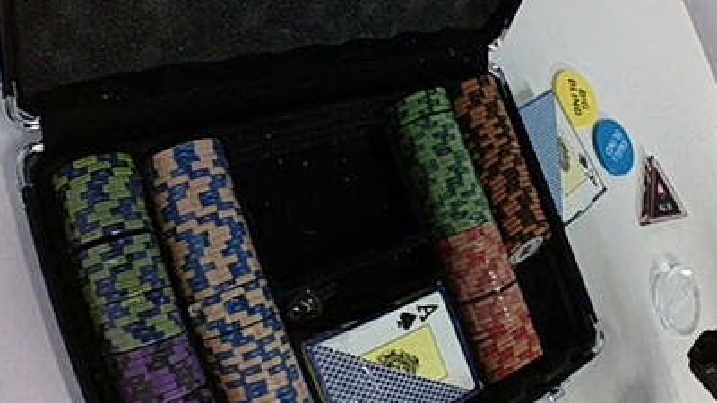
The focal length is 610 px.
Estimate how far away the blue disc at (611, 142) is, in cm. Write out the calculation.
Physical span ~ 5.0 cm
Opposite edges: (600, 121), (626, 172)
Span in pixels = sqrt((626 - 600)**2 + (172 - 121)**2) = 57 px
Distance = focal length * physical span / span in pixels = 610 * 5.0 / 57 = 53.5 cm
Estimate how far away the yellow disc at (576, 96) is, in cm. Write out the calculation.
Physical span ~ 5.1 cm
Opposite edges: (563, 70), (590, 125)
Span in pixels = sqrt((590 - 563)**2 + (125 - 70)**2) = 61 px
Distance = focal length * physical span / span in pixels = 610 * 5.1 / 61 = 51.0 cm
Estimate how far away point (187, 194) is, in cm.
24.9
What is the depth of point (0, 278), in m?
0.23
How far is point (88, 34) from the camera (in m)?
0.23
